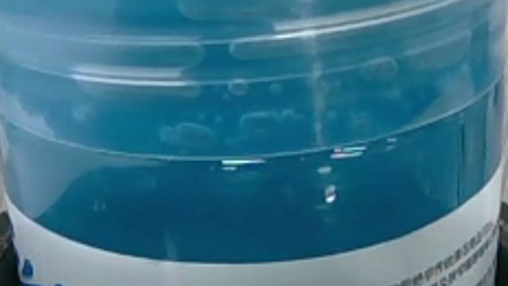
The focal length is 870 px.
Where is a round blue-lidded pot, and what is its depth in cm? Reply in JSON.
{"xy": [249, 78], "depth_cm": 8.1}
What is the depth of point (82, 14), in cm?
8.2
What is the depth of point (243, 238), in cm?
8.6
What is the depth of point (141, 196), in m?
0.09
